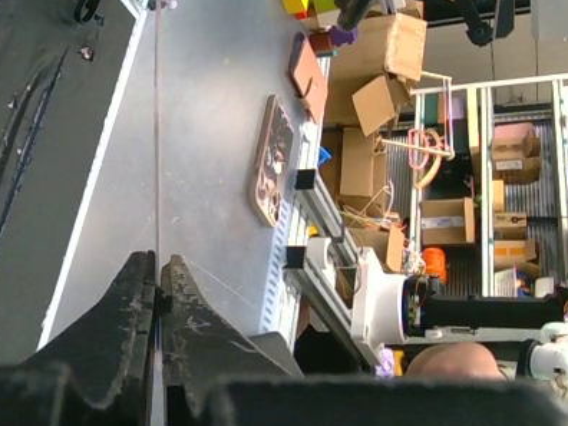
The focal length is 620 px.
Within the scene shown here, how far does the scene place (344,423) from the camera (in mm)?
33

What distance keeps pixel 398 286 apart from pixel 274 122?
0.406m

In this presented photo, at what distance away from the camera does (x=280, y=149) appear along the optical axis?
75.1cm

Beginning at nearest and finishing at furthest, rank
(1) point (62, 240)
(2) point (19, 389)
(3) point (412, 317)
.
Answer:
(2) point (19, 389)
(1) point (62, 240)
(3) point (412, 317)

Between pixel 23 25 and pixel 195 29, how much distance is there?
0.235m

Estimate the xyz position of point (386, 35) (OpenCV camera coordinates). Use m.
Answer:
(0.514, -0.925, 3.317)

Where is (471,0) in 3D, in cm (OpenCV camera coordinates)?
(40.7, -47.5, 145.3)

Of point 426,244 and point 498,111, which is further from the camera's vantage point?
point 498,111

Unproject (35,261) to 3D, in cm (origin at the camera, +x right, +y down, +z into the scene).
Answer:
(-15.0, 3.0, 35.3)

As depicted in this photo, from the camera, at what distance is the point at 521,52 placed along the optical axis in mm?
4460

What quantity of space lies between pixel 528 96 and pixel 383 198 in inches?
55.44

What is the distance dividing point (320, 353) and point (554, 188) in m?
3.585

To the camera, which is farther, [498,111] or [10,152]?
[498,111]

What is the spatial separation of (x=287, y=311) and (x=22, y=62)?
51.2 cm

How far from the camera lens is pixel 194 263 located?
0.554m

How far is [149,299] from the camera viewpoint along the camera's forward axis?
0.107 m

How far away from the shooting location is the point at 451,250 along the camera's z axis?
413.5 centimetres

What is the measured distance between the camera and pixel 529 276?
13.216ft

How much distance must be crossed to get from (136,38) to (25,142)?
15.7 centimetres

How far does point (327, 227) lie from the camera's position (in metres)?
0.907

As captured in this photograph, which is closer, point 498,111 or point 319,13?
point 319,13

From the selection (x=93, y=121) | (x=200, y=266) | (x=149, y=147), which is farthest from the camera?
(x=200, y=266)

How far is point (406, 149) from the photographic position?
13.741ft
